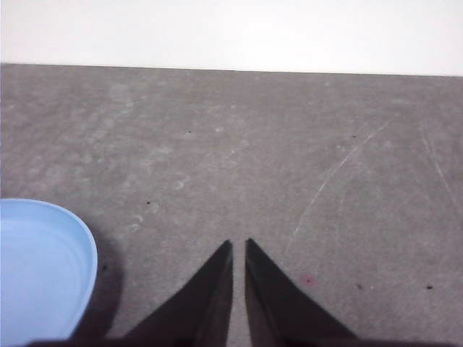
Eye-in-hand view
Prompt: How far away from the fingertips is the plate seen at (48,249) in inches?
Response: 8.3 inches

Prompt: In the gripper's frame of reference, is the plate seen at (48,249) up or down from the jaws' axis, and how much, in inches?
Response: down by 3.2 inches

